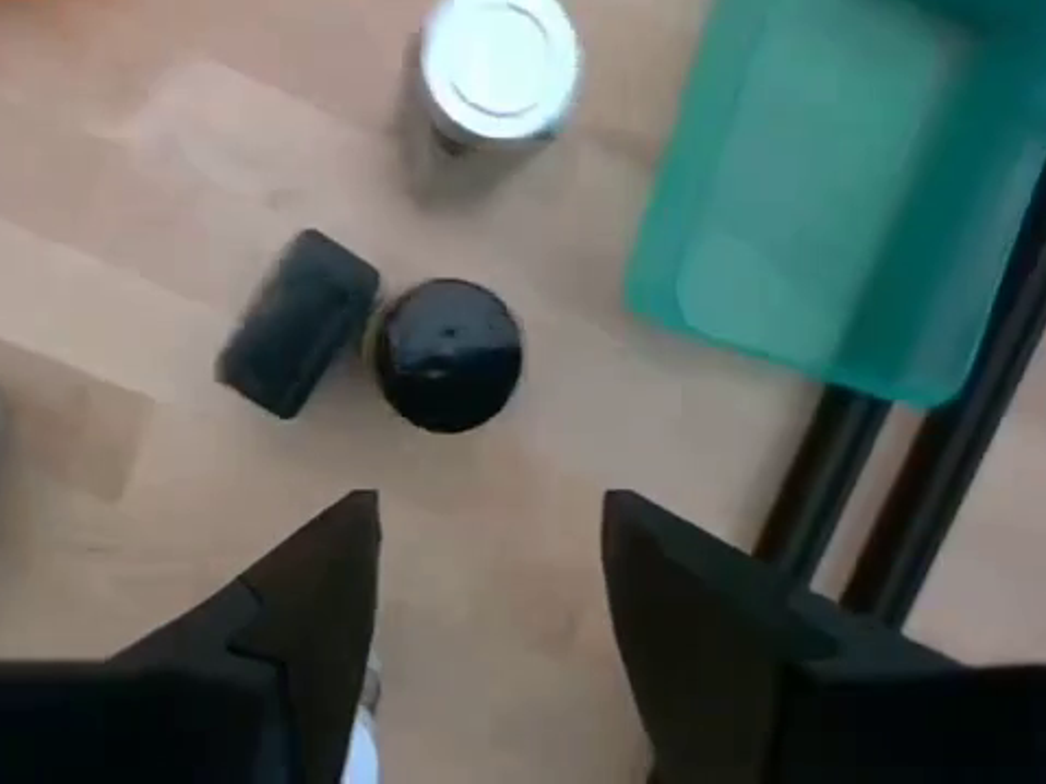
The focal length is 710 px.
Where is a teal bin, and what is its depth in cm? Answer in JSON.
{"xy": [835, 195], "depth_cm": 32.3}
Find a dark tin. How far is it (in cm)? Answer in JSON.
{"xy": [293, 322], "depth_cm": 22.2}
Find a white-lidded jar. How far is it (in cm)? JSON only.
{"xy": [501, 62], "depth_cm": 19.5}
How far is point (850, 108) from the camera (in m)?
0.319
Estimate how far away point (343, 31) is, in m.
0.292
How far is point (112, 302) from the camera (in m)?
0.294
